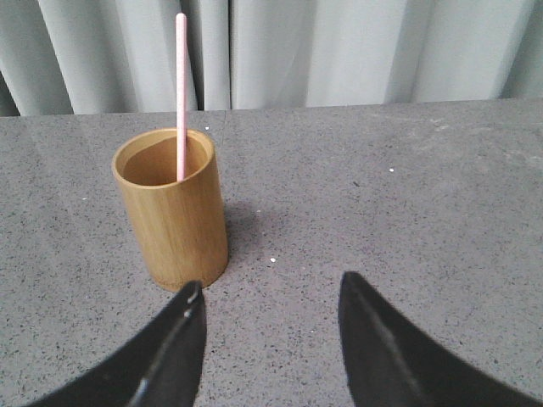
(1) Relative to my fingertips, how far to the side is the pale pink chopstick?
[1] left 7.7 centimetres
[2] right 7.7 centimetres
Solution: [1]
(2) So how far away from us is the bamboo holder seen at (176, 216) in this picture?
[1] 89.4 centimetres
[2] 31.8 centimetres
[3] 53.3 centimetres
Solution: [2]
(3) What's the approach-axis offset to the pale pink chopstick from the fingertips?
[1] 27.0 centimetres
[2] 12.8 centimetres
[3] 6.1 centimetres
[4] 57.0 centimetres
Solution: [1]
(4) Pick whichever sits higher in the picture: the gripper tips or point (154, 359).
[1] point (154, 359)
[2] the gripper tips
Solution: [2]
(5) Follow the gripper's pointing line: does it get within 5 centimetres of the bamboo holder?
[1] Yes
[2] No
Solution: [2]
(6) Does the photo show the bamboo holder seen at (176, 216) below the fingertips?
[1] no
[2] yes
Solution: [1]
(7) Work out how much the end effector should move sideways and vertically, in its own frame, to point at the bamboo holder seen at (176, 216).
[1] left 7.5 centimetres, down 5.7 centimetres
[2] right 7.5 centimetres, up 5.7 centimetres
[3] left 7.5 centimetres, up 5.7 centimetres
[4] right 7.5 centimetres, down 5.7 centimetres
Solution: [1]
